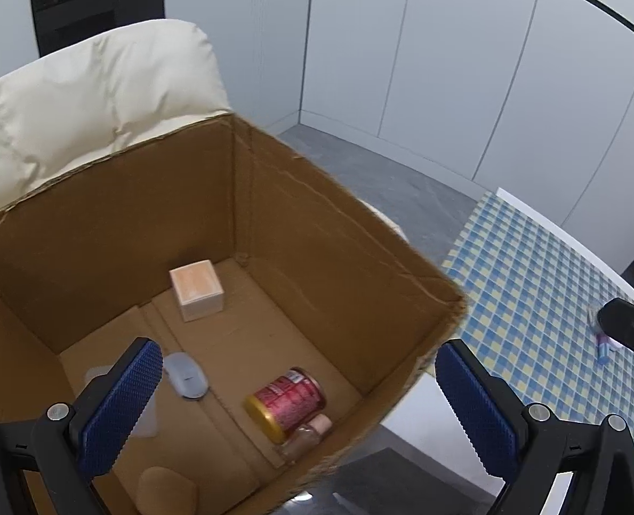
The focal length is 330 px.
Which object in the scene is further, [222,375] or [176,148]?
[222,375]

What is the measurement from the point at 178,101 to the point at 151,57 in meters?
0.082

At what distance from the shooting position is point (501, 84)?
3.125 ft

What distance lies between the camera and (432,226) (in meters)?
1.176

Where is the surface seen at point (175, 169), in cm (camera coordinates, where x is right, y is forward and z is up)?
(-13.6, 28.6, 8.4)

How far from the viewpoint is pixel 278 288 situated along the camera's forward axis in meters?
0.400

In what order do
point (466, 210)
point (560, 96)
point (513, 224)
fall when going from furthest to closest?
1. point (466, 210)
2. point (560, 96)
3. point (513, 224)

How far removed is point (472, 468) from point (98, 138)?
62.7 centimetres

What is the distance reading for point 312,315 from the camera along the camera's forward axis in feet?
1.207

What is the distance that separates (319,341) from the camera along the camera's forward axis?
0.375m

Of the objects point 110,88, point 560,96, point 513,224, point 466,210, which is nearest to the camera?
point 110,88

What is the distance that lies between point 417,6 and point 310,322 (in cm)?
121.3

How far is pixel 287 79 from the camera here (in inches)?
51.30

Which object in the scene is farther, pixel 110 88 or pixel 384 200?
pixel 384 200

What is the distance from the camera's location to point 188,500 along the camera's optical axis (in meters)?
0.231

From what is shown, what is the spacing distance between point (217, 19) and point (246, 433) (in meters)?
1.091

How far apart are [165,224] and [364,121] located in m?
1.274

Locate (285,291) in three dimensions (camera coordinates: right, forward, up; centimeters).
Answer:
(-3.8, 39.2, -4.1)

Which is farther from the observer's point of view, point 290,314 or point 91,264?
point 290,314

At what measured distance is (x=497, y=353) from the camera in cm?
35.2

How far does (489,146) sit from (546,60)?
1.466 feet

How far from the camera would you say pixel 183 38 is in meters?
0.376

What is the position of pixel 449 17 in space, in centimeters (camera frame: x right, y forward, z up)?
(50.4, 88.6, 86.8)
